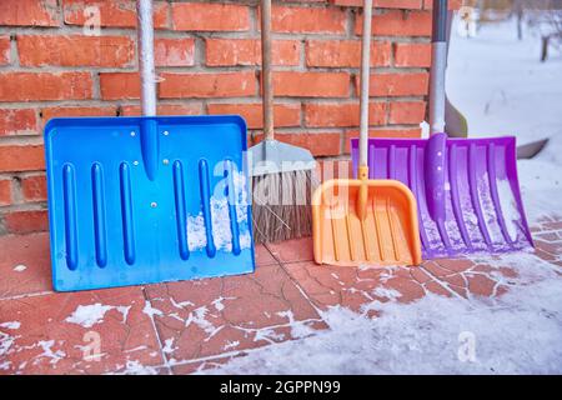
1. If you measured from the camera, would the paving tile seen at (x=230, y=314) or the brick seen at (x=76, y=50) be closer?
paving tile
2. distance camera the broom bristles seen at (x=282, y=205)
(in m)
1.83
3. Identify whichever of pixel (x=71, y=124) and pixel (x=326, y=39) lies farther from the camera.
pixel (x=326, y=39)
